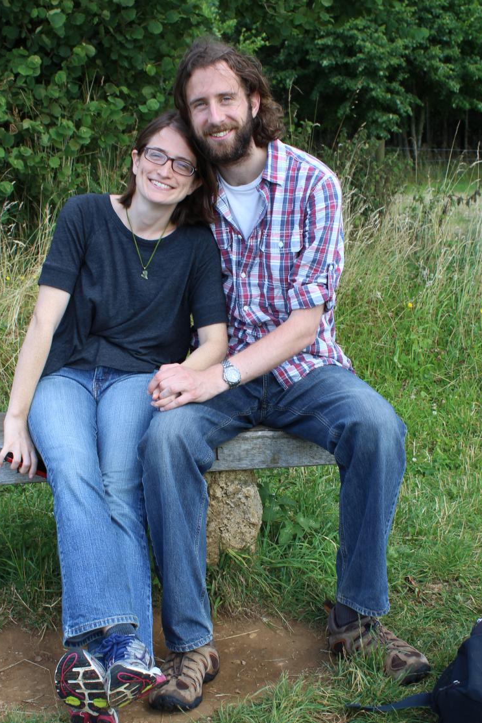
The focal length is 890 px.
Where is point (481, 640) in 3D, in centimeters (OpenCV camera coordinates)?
(62, 72, 224)

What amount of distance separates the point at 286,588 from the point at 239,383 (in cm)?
83

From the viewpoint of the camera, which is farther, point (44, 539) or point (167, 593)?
point (44, 539)

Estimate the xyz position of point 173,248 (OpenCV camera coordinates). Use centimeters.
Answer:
(-22, -37, 292)

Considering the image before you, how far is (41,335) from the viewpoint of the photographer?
2.74 meters

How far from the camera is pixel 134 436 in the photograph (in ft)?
8.69

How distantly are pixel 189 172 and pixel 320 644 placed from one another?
5.13 feet

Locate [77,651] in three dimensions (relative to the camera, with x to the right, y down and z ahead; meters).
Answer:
(-0.40, 0.72, 2.17)

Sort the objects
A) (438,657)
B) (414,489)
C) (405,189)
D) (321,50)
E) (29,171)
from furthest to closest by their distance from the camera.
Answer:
(321,50) → (405,189) → (29,171) → (414,489) → (438,657)

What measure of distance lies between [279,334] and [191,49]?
957 mm

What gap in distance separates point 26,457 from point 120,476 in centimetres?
31

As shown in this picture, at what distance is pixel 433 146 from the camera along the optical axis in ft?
100

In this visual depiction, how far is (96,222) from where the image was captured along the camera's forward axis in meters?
2.91

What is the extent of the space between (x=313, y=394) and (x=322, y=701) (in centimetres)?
92

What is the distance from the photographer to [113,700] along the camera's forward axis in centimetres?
221

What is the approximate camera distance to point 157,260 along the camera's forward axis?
2.90m

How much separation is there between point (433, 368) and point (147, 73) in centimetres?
272

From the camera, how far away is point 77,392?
277 centimetres

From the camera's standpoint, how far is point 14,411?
8.76 feet

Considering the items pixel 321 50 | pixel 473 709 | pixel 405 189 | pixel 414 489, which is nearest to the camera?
pixel 473 709

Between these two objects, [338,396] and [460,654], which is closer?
[460,654]

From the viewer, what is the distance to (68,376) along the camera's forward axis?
111 inches
